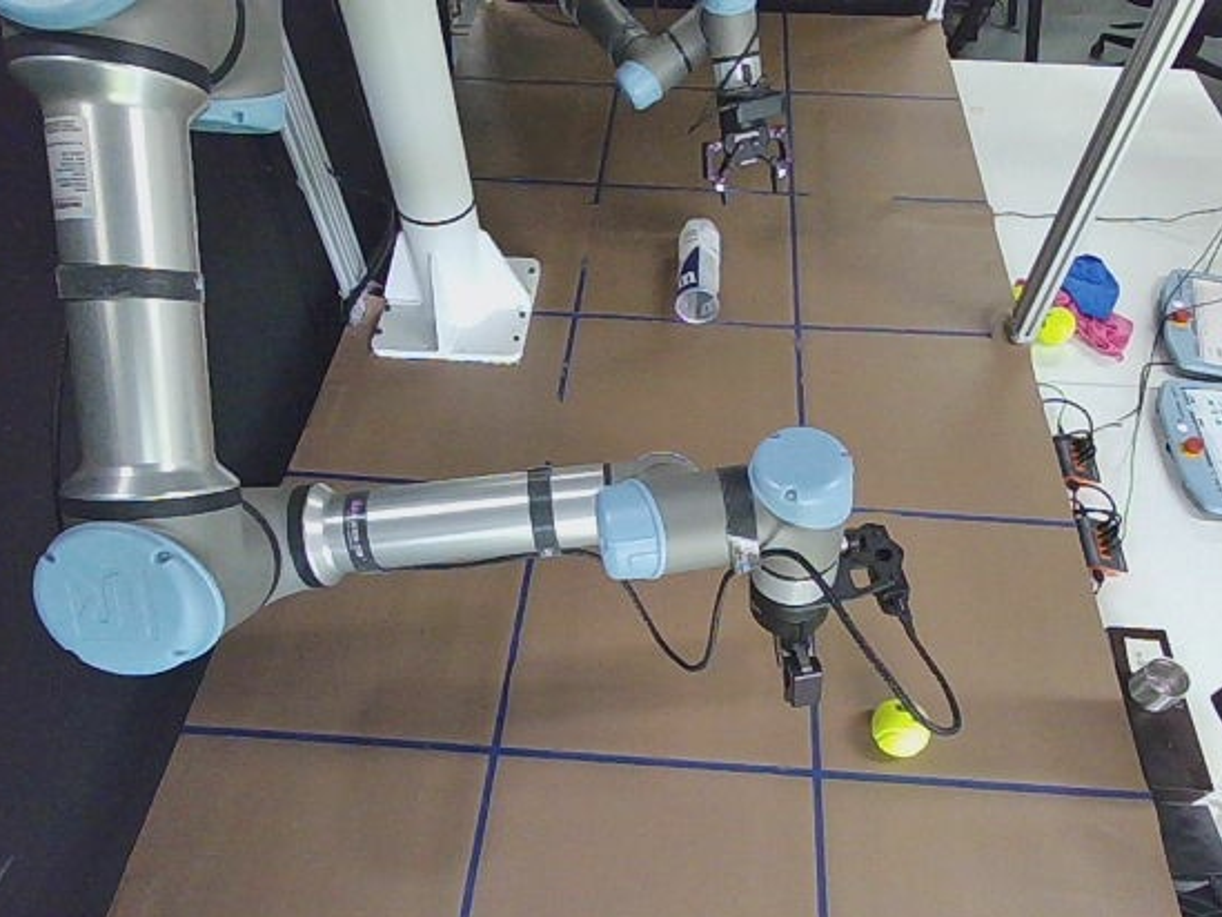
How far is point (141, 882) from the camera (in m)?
0.934
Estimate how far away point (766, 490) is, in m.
0.589
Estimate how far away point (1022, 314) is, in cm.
141.5
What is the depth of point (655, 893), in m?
0.929
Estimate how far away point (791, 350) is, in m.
1.435
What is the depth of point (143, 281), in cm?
55.3
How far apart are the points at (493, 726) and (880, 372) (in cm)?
85.8
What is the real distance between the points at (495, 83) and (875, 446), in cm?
133.4
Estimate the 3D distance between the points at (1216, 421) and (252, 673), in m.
1.608
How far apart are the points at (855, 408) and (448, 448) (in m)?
0.663
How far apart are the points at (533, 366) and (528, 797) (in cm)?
73.1
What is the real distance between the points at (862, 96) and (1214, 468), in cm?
113.8
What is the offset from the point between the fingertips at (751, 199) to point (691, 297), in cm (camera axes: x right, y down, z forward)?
-9.9, 14.6, 7.9
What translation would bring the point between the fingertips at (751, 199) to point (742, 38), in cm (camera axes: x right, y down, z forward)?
-3.2, -18.4, -15.3
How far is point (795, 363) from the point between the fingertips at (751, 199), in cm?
29.1
